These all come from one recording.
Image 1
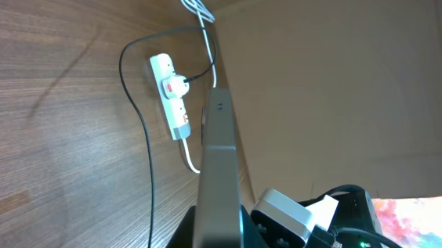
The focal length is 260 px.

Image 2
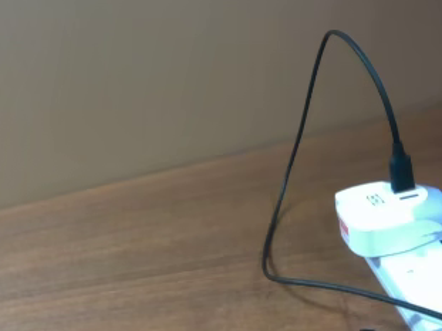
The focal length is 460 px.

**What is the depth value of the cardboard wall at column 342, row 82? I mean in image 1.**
32.3 in

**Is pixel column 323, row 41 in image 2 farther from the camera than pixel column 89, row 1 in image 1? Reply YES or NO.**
YES

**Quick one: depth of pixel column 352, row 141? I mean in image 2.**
23.0 in

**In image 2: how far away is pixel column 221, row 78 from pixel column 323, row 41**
4.9 in

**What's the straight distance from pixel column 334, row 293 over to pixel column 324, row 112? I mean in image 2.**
12.2 in

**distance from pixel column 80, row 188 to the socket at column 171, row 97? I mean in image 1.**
10.8 in

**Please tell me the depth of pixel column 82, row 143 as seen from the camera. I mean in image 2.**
24.3 in

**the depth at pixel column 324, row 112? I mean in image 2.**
24.6 in

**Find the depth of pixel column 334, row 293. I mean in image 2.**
14.3 in

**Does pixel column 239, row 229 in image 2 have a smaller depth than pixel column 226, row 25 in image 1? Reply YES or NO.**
YES

